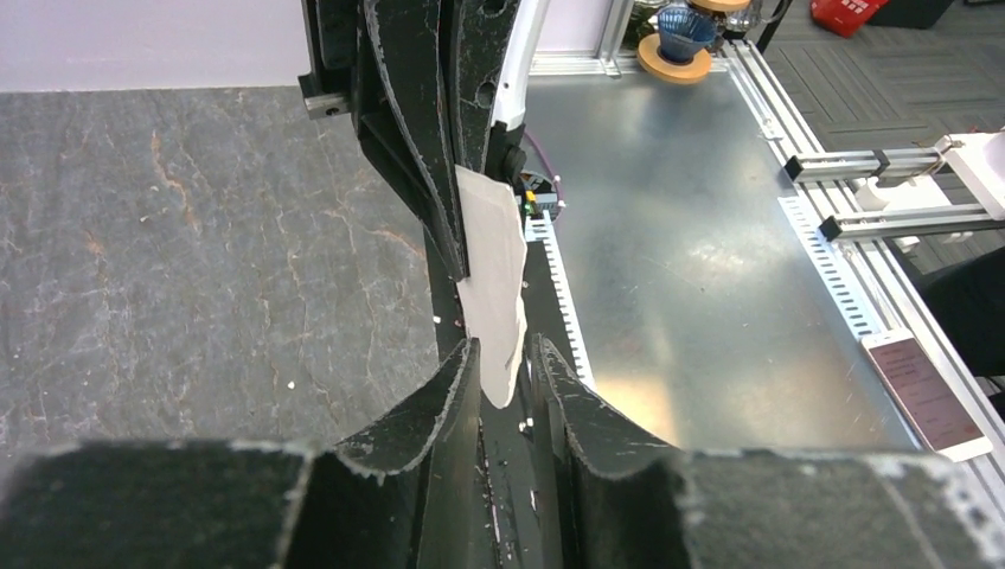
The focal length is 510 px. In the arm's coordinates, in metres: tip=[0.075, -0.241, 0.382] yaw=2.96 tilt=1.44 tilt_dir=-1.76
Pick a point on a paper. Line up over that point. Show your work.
Paper: at (490, 289)
Where the gripper would land: (478, 524)
Offset right in the picture ≈ -0.003 m
Offset up in the picture ≈ 0.040 m
Picture right, in the arm's axes = (cos(yaw), sin(yaw)) = (cos(2.96), sin(2.96)) = (-0.984, 0.181)
Picture up, in the arm's axes = (-sin(yaw), cos(yaw)) = (-0.181, -0.984)
Move = offset right × picture right + offset up × picture up = -0.003 × (-0.984, 0.181) + 0.040 × (-0.181, -0.984) = (-0.004, -0.040) m
New position = tip + move = (0.075, -0.241) + (-0.004, -0.040) = (0.071, -0.281) m
Length of the move = √((-0.004)² + (-0.040)²) = 0.040 m
Lined up before moving (within 0.02 m)? 0.040 ≥ 0.02, so no
